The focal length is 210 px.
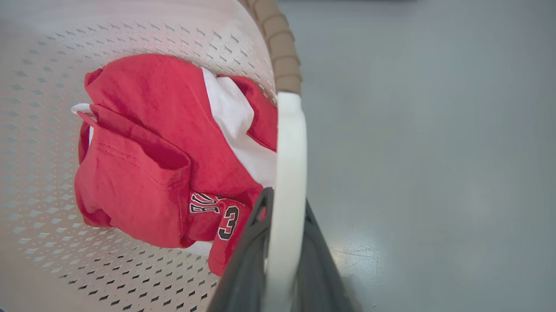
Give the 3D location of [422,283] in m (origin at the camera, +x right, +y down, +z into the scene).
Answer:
(0.234, 0.204, 0.331)

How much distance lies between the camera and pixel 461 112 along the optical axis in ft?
1.165

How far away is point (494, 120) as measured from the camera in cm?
34.2

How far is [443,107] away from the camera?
1.189ft

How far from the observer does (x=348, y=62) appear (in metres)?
0.397

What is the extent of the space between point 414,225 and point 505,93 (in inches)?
10.82

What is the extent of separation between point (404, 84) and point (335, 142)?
0.160 metres

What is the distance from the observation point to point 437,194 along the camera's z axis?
35.7cm

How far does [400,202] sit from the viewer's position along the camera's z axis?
368 millimetres

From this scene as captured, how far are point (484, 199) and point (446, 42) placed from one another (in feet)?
0.916

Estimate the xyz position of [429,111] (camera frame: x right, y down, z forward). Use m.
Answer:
(0.270, -0.081, 0.367)

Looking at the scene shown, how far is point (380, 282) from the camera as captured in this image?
34.3cm

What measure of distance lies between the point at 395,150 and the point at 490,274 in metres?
0.236

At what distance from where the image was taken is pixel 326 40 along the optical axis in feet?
1.322

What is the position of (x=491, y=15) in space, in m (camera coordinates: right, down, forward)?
(0.375, -0.249, 0.342)

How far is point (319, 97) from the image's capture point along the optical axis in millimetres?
406

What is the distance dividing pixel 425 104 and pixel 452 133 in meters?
0.067

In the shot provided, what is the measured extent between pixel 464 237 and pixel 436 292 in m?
0.101
